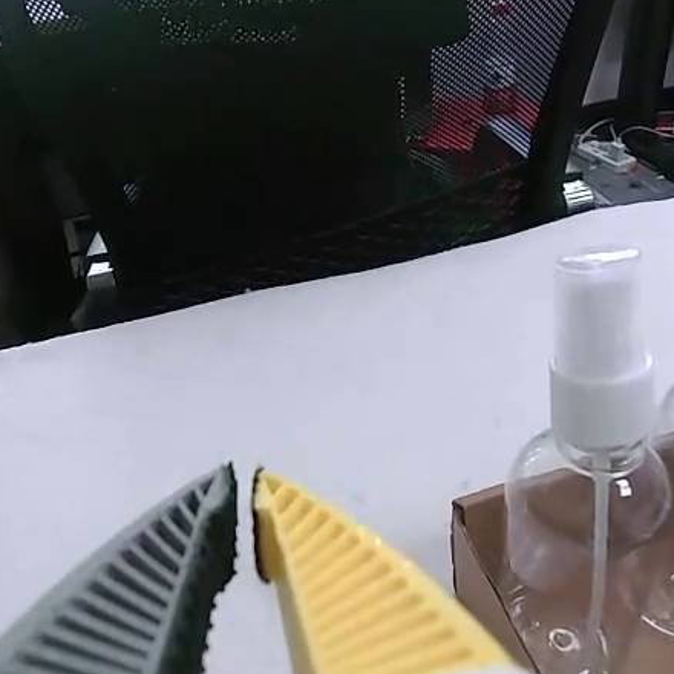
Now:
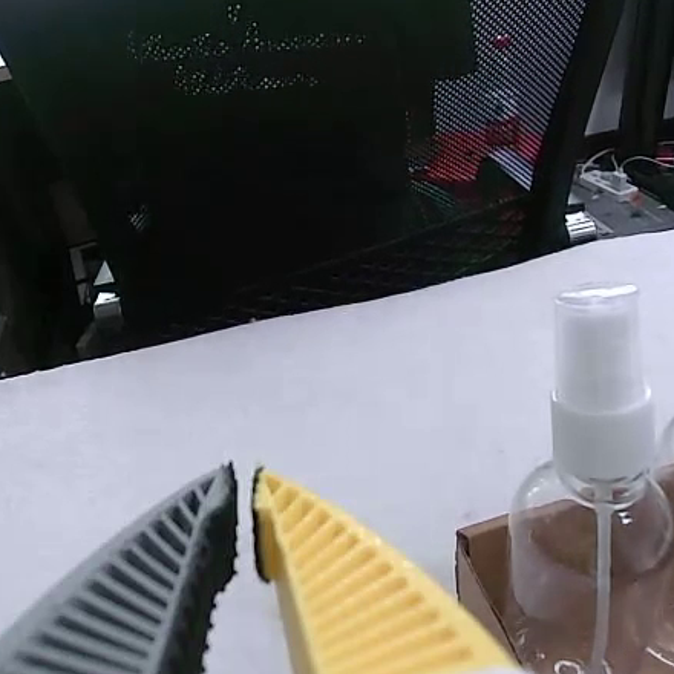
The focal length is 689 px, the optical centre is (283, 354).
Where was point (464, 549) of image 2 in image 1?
[460, 518]
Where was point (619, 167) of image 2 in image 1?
[618, 137]
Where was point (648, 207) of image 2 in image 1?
[646, 178]
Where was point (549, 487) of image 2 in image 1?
[546, 457]
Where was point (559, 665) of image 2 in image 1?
[554, 633]
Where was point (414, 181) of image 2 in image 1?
[412, 149]
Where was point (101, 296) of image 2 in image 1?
[94, 267]
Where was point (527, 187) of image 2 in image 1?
[525, 155]
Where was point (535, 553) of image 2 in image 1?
[531, 523]
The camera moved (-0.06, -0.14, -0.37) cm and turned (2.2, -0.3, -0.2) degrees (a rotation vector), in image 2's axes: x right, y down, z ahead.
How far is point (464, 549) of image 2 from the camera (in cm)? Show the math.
In image 1: (460, 518)
Lens distortion: small
Without the rotation = (460, 518) rotated by (-2.2, 0.3, 0.2) degrees = (465, 547)
Parallax in y = 547 - 549 = -2 px, too small to triangulate
Estimated depth: about 22.5 cm
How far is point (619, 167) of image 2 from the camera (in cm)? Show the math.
In image 1: (618, 137)
Lens distortion: small
Without the rotation = (618, 137) rotated by (-2.2, 0.3, 0.2) degrees = (619, 166)
Parallax in y = 166 - 167 = -1 px, too small to triangulate
Estimated depth: about 178.5 cm
